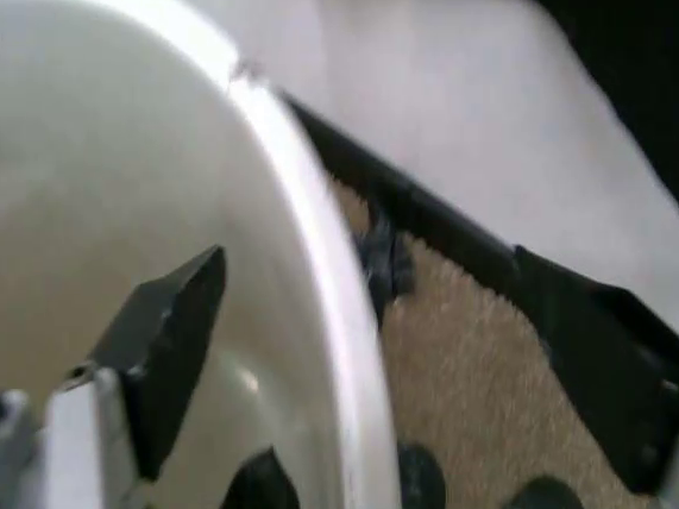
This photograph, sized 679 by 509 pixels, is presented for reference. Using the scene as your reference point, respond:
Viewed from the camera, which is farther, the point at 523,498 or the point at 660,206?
the point at 523,498

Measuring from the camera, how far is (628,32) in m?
0.152

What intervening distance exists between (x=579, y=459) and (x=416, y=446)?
131 millimetres

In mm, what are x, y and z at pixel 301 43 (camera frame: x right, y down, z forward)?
(-32, -131, 319)

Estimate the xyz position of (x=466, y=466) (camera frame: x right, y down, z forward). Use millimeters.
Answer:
(103, 129, 313)

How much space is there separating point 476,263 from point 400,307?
0.242 feet

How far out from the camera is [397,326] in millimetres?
352

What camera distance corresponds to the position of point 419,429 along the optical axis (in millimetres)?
323

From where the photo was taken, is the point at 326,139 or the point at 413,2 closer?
the point at 413,2

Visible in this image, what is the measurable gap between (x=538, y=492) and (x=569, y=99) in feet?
0.743

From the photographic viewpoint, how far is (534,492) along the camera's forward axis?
1.004 feet

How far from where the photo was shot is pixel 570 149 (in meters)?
0.236

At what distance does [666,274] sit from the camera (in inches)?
9.86

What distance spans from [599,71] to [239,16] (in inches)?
11.28

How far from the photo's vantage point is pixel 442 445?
1.046 ft

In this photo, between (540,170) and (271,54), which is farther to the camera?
(271,54)

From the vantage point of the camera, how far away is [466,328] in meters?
0.349

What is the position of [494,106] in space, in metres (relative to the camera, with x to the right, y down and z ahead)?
(0.099, -0.071, 0.249)

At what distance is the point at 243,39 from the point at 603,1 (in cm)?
29.5

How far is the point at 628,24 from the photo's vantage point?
15.0cm

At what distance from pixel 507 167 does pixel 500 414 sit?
0.514ft
